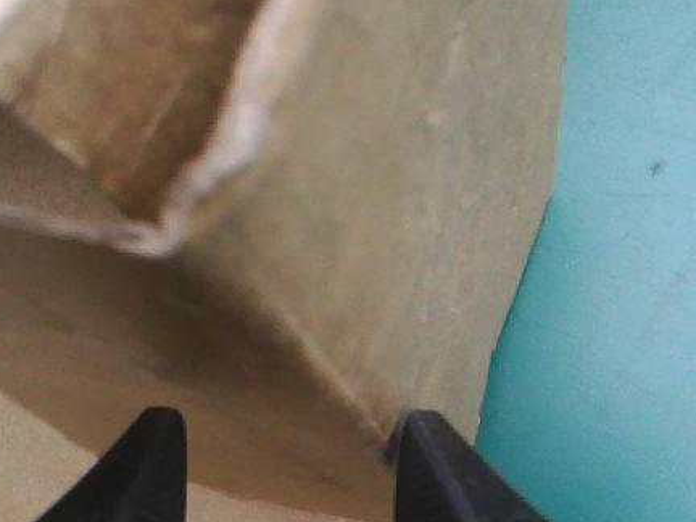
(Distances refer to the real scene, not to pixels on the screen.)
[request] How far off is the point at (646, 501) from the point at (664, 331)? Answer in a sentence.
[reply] The vector from the point at (664, 331) to the point at (646, 501) has a length of 2 inches.
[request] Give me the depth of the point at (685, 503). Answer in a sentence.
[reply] Looking through the camera, the point at (685, 503) is about 8 inches away.
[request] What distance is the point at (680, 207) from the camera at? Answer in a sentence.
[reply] The camera sees the point at (680, 207) at a depth of 9 inches.
